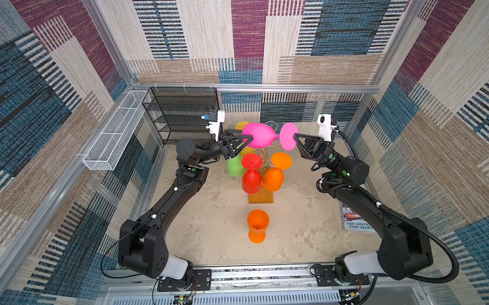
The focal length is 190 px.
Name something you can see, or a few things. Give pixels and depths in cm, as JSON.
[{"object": "dark orange plastic wine glass", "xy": [258, 220], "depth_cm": 79.6}]
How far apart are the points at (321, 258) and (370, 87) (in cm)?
85.8
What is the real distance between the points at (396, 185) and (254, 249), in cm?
69.4
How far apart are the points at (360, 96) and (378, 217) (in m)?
0.812
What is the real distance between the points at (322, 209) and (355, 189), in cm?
41.8
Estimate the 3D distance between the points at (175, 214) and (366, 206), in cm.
50.4
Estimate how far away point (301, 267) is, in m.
0.790
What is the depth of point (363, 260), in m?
0.568
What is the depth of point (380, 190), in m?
0.976
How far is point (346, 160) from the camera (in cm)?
55.0
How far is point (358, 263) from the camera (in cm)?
59.4
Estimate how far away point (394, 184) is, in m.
0.878
